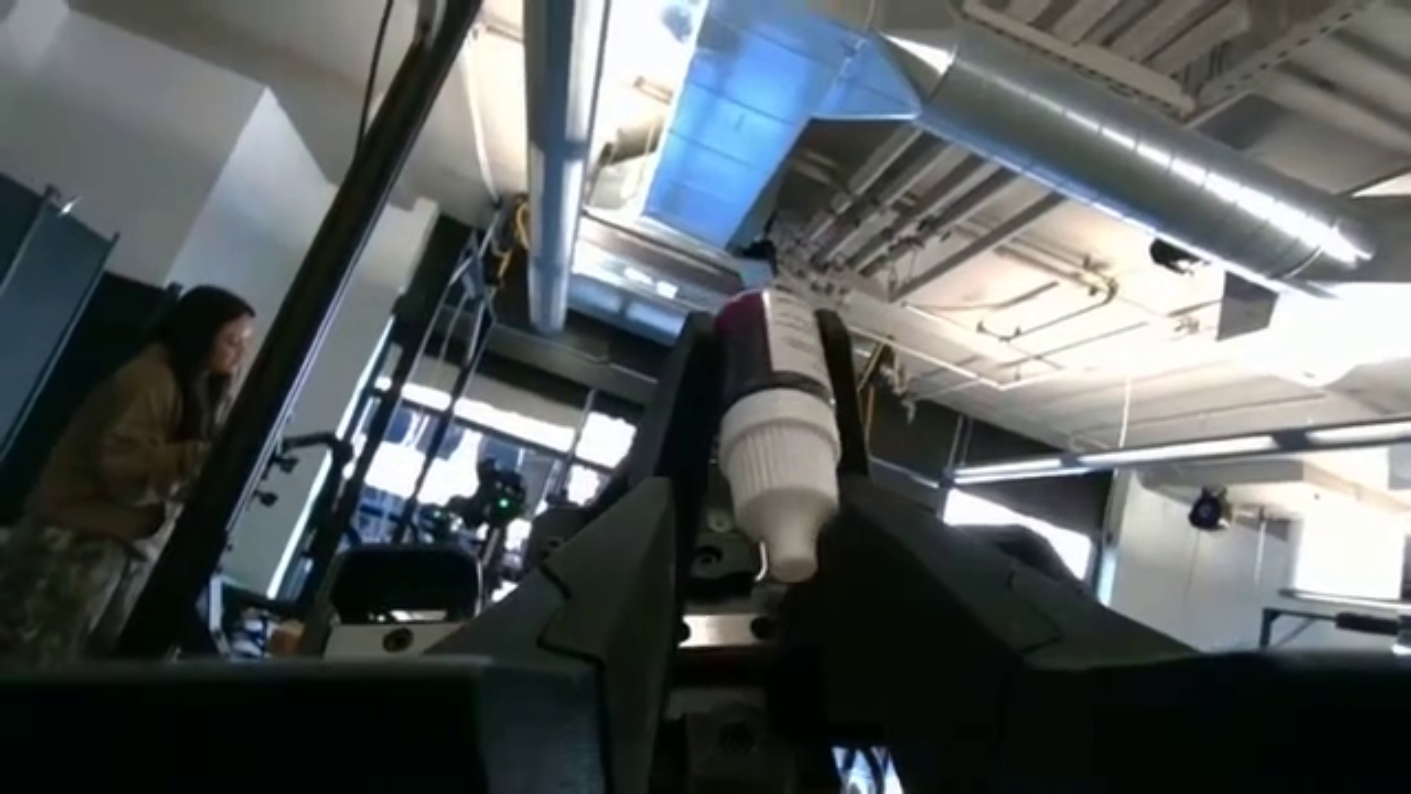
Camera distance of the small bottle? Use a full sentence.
The small bottle is at a depth of 10.1 centimetres.
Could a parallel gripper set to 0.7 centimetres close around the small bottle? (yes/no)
No.
